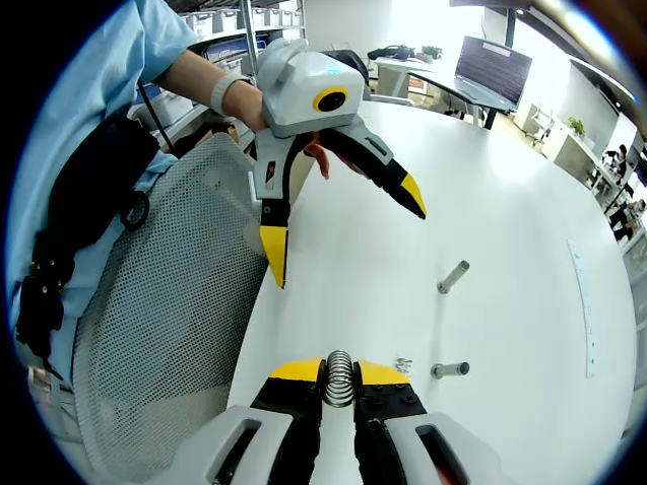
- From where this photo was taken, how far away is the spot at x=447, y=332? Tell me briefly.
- Looks like 19.6 cm.
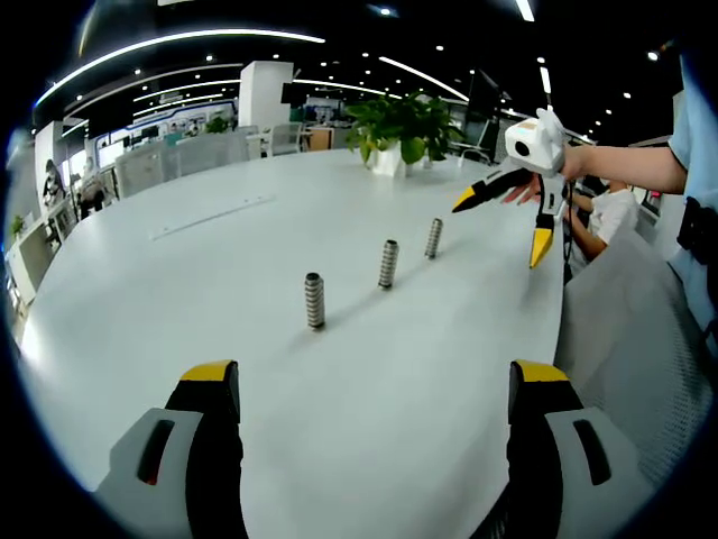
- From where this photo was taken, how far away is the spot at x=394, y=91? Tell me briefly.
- Looks like 537.1 cm.
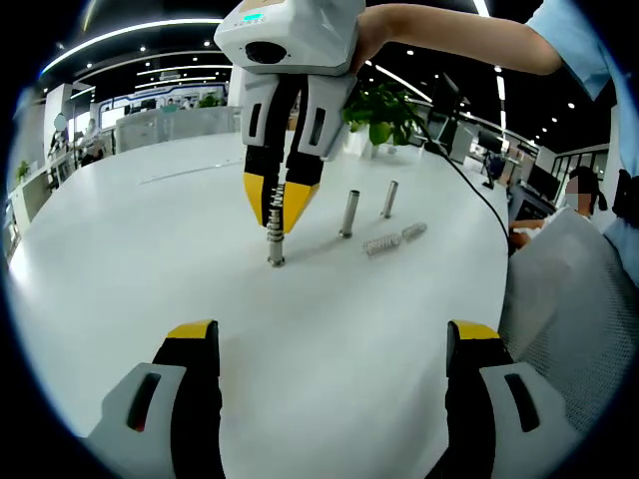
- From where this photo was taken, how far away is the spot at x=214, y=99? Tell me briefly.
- Looks like 235.5 cm.
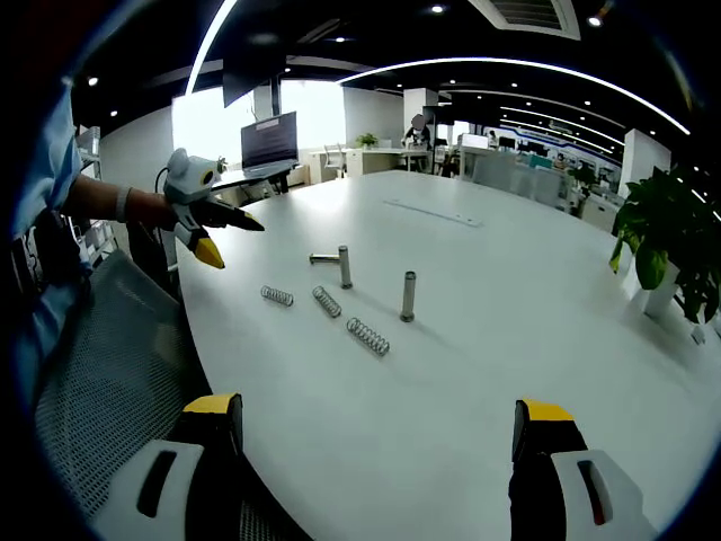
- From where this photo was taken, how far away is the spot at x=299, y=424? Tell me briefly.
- Looks like 16.5 cm.
